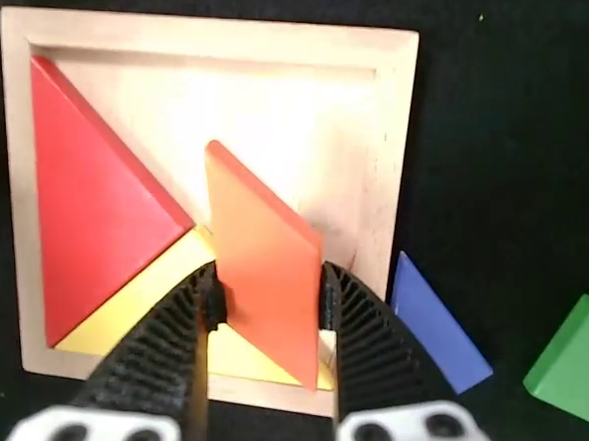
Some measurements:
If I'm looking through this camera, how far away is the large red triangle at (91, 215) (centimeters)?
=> 14.7 centimeters.
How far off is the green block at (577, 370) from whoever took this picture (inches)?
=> 5.5 inches.
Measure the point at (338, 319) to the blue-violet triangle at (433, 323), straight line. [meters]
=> 0.049 meters.
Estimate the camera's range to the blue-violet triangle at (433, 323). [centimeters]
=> 14.5 centimeters.
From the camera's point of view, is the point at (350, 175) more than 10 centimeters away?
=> Yep.
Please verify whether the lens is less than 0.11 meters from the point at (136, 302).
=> Nope.
